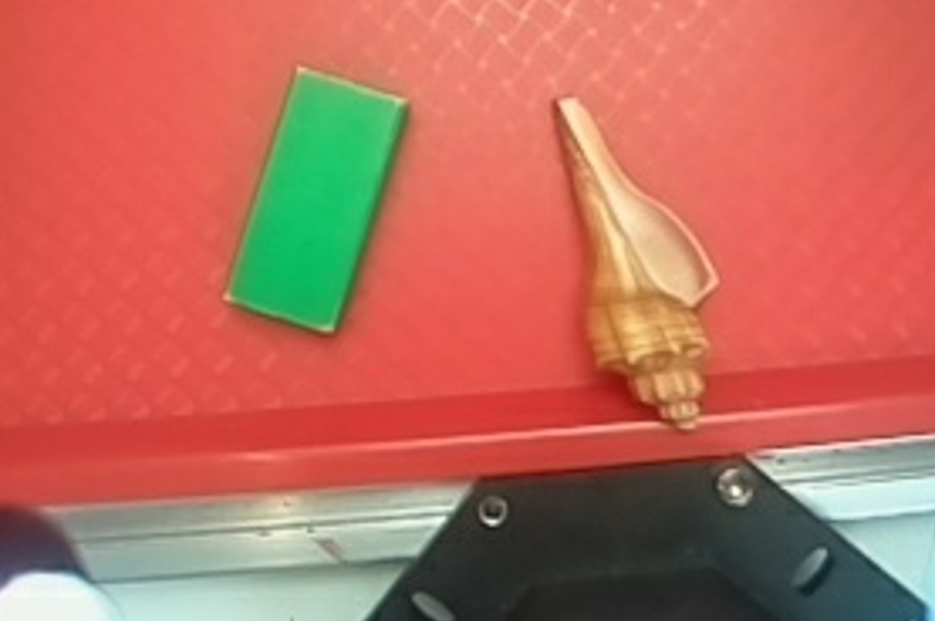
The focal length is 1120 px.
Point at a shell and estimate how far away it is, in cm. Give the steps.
Location: (632, 271)
Edge pixels: (587, 268), (704, 252)
Span in the image = sqrt((704 - 587)^2 + (268 - 252)^2) = 118 px
Actual span: about 2.8 cm
Depth = focal length * actual span / span in the image = 1120 * 2.8 / 118 = 26.6 cm
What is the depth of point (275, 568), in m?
0.271
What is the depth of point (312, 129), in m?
0.262
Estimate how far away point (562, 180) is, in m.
0.275
